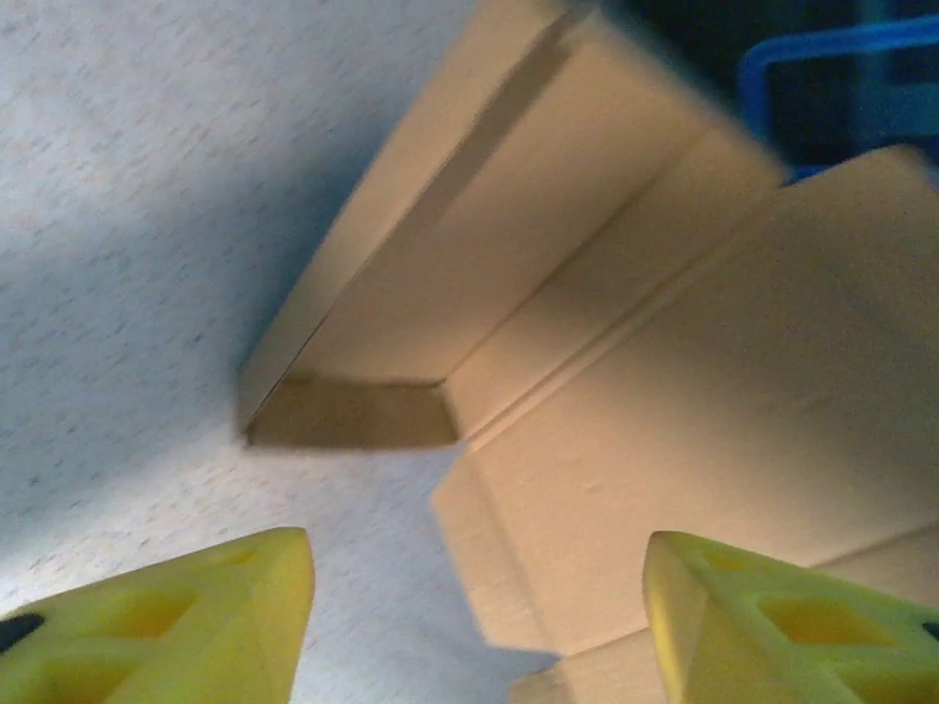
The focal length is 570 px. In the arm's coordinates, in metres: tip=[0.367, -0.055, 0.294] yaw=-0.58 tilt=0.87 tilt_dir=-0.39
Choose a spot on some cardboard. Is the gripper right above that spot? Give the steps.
Cardboard: pixel (572, 279)
Where the gripper would land: (36, 301)
Gap right in the picture ≈ 0.237 m
Gap up in the picture ≈ -0.007 m (measured parallel to the ground, though from here the point appears above the landing spot)
Picture right, in the arm's axes = (cos(yaw), sin(yaw)) = (cos(-0.58), sin(-0.58)) = (0.836, -0.548)
Picture up, in the arm's axes = (-sin(yaw), cos(yaw)) = (0.548, 0.836)
Move = gap right × picture right + gap up × picture up = 0.237 × (0.836, -0.548) + (-0.007) × (0.548, 0.836) = (0.194, -0.136) m
Goal = tip + move = (0.367, -0.055) + (0.194, -0.136) = (0.561, -0.191) m
Length of the move = √(0.194² + (-0.136)²) = 0.237 m
Lined up (within 0.02 m)? 0.237 ≥ 0.02, so no
